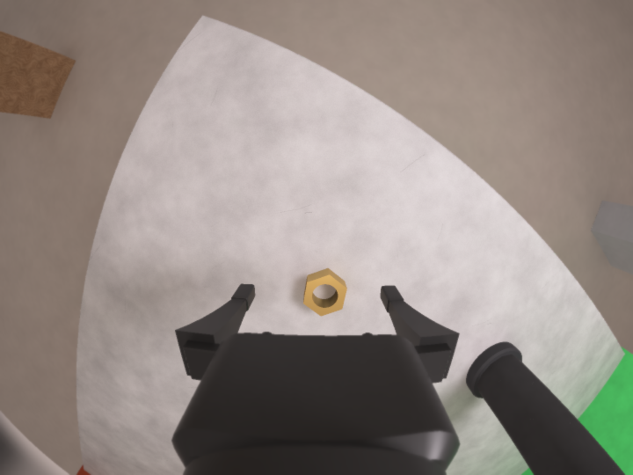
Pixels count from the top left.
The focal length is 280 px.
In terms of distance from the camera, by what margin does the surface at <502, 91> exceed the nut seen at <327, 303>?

The surface at <502, 91> is 23.7 in farther back.

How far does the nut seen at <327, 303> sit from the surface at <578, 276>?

roughly 66.5 in

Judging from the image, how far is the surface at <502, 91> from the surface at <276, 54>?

44.6 in

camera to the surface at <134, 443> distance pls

13.6 in or so.

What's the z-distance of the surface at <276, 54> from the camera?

9.0 in from the camera.

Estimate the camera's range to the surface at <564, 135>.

Somewhere near 35.7 in.

